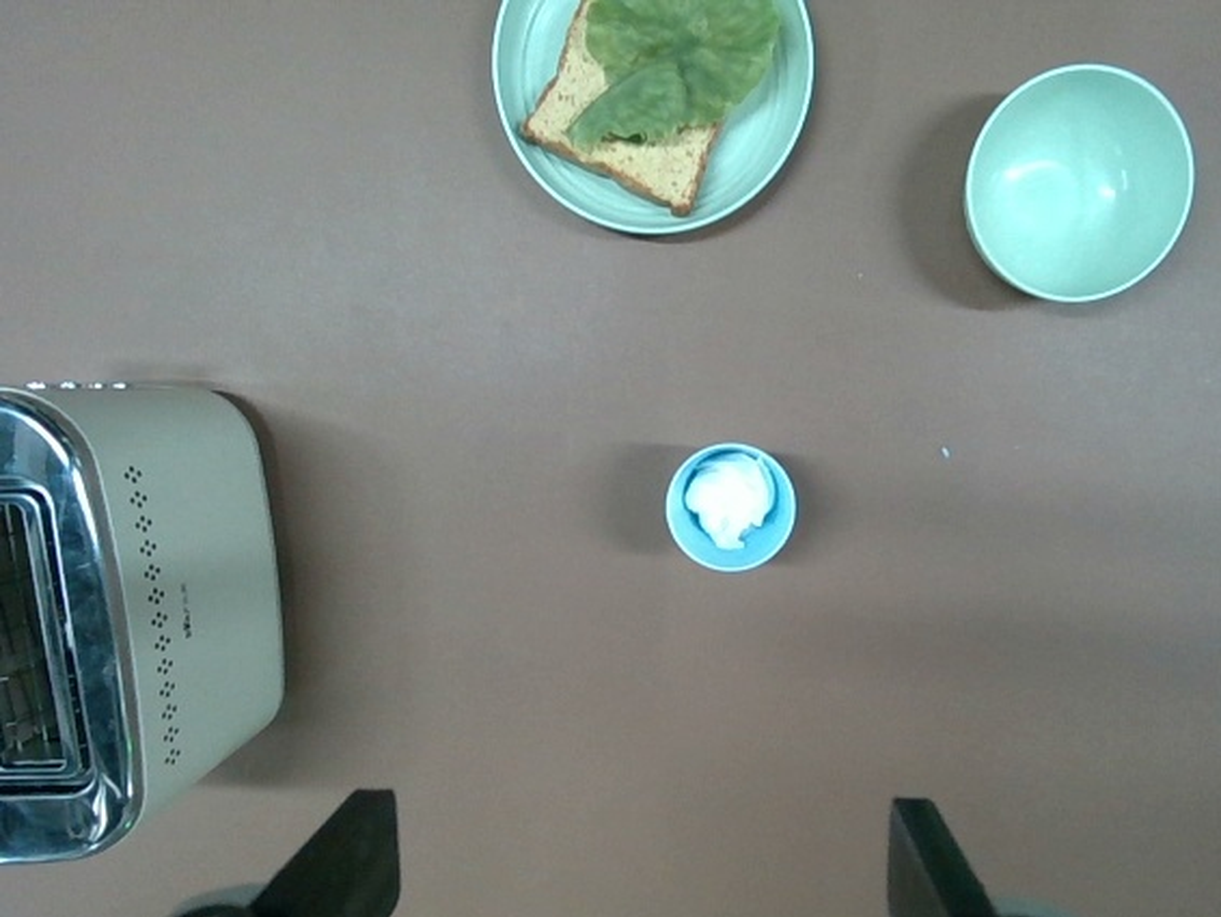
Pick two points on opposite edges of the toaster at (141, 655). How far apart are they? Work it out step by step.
Actual size ≈ 24.3 cm
Edges: (141, 387), (141, 816)
Size in the image = 816 - 387 = 429 px
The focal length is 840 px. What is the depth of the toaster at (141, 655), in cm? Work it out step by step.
Distance = focal length · actual size / size in the image = 840 · 24.3 / 429 = 47.6 cm
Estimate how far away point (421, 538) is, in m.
0.585
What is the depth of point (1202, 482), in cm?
57.0
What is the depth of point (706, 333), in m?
0.559
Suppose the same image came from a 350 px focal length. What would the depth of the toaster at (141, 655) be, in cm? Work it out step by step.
Distance = focal length · actual size / size in the image = 350 · 24.3 / 429 = 19.8 cm
